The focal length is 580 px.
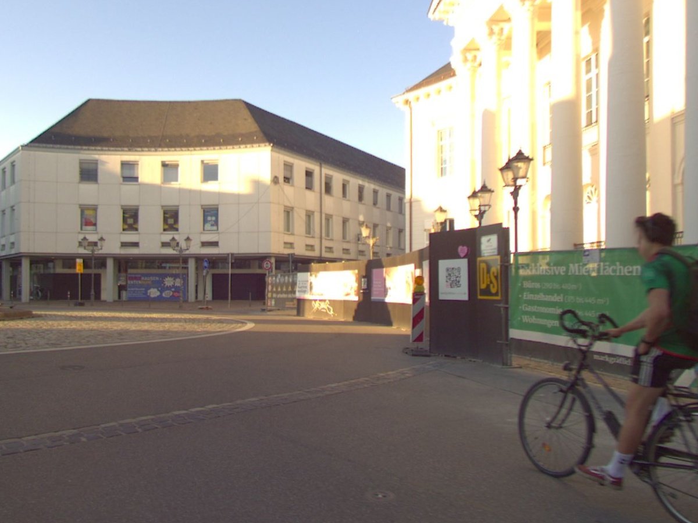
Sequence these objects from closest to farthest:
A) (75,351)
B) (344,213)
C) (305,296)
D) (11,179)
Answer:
1. (75,351)
2. (305,296)
3. (11,179)
4. (344,213)

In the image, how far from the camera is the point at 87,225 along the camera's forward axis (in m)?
42.7

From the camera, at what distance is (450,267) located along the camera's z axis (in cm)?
1221

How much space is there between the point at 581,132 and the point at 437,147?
16.9 m

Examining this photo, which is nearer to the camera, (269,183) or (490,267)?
(490,267)

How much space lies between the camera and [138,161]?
4349 centimetres

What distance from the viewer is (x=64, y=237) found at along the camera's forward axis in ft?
137

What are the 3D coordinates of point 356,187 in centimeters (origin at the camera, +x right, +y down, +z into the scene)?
(58, -680, 5601)

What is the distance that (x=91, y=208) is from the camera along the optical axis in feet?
140

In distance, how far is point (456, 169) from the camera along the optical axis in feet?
94.4

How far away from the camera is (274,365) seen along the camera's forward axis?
384 inches

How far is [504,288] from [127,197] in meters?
38.4

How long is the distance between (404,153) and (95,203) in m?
23.6

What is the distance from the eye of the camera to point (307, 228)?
49.1m

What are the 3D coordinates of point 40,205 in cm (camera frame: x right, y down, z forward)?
(-2326, -418, 4109)

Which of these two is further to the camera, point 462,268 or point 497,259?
point 462,268

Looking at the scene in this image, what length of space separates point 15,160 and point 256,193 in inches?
733

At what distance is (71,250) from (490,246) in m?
38.7

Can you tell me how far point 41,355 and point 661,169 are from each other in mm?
19261

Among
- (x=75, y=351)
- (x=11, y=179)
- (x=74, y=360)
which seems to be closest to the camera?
(x=74, y=360)

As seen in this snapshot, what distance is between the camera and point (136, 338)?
13269 mm

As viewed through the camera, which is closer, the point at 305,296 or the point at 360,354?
the point at 360,354

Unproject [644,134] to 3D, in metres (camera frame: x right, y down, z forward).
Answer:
(7.68, -3.25, 16.73)
